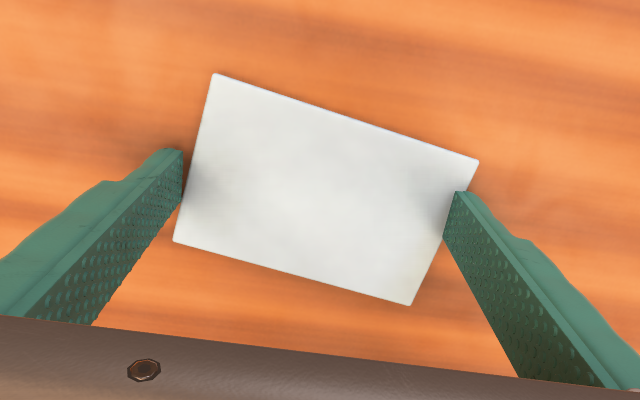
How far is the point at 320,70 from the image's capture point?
0.190m

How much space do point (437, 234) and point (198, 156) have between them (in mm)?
113

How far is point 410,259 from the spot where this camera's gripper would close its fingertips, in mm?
55

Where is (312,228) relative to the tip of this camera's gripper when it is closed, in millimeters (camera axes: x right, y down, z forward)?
(-2, 15, 5)

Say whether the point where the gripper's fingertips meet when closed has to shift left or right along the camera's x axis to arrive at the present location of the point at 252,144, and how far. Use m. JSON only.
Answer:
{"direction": "left", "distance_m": 0.028}

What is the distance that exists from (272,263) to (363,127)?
7.7 centimetres

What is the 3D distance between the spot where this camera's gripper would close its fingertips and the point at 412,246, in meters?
0.051

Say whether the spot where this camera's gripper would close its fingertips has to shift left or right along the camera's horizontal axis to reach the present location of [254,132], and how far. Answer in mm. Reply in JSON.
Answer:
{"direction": "left", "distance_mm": 26}

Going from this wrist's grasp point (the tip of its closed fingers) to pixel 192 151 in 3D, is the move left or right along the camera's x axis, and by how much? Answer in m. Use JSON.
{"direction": "left", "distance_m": 0.054}

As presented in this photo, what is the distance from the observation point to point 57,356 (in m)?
0.069

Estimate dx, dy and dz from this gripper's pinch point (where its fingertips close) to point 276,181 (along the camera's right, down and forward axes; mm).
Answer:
(-18, -6, -5)

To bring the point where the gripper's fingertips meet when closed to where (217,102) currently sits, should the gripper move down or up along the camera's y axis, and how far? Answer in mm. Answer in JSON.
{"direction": "up", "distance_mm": 38}

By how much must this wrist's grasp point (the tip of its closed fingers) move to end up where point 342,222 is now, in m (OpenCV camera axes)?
(0.011, 0.012, 0.004)

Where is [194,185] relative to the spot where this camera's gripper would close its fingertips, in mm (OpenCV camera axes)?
(-54, -4, -5)

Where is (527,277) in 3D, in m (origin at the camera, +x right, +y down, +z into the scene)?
(0.062, 0.023, 0.140)

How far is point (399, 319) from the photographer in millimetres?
237

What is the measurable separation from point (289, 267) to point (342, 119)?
0.075 m

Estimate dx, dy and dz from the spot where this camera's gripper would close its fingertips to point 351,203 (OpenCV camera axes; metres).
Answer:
(0.015, 0.004, 0.000)

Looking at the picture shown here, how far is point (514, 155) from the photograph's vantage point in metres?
0.205

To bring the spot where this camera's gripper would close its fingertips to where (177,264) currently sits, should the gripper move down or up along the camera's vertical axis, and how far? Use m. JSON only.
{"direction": "down", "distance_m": 0.033}
